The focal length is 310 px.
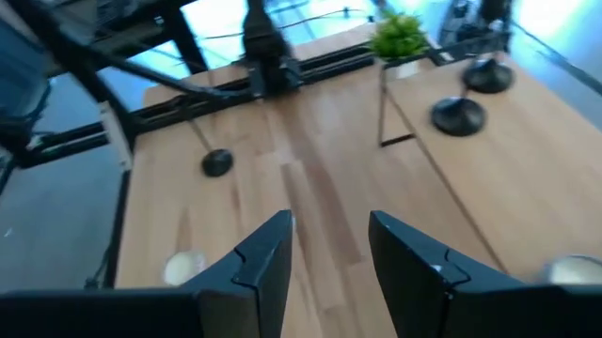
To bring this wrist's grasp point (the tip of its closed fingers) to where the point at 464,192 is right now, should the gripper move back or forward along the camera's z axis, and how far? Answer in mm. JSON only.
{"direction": "forward", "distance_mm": 235}

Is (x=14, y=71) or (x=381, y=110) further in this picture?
(x=14, y=71)

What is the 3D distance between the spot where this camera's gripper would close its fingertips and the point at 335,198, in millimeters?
435

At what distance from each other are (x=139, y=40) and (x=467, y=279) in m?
1.129

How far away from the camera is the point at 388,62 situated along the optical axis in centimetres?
62.5

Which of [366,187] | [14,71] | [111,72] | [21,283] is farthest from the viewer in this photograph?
[14,71]

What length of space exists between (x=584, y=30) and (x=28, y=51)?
14.424ft

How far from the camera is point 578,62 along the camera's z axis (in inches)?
72.02

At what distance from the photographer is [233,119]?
2.351ft

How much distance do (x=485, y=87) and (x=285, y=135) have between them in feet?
1.245

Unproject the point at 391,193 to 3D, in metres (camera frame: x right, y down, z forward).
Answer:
(0.148, 0.043, 0.528)

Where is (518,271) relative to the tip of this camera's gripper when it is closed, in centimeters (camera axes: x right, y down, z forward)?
(19.0, 7.9, 17.6)

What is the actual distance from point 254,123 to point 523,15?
2.512m

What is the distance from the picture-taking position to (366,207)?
0.519m

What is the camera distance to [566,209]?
31.2 cm

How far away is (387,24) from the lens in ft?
1.969

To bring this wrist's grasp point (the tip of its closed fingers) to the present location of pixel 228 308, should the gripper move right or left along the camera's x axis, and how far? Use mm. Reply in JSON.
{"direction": "left", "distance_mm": 22}

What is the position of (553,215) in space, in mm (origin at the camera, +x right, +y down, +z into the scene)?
(255, 48, 311)

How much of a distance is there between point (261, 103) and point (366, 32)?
0.365 m

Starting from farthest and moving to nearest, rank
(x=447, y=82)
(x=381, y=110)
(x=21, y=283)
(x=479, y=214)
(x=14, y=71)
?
(x=14, y=71) → (x=21, y=283) → (x=381, y=110) → (x=447, y=82) → (x=479, y=214)

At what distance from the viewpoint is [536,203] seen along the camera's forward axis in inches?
12.67

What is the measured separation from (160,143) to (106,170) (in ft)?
5.025

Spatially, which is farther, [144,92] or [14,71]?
[14,71]

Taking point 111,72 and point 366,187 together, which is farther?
point 111,72

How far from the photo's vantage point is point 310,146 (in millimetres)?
624

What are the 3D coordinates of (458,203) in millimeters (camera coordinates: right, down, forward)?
(172, 38, 342)

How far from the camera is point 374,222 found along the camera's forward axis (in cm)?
9.8
